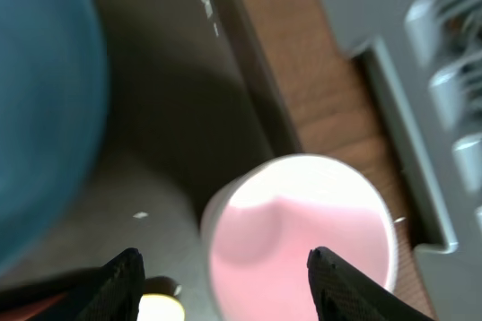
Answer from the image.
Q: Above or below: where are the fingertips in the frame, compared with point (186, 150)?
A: The fingertips appear below point (186, 150) in the frame.
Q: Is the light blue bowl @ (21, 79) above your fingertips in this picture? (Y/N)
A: Y.
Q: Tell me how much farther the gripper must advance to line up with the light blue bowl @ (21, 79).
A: Something like 9.7 centimetres.
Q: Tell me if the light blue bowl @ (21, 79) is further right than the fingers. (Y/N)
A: N
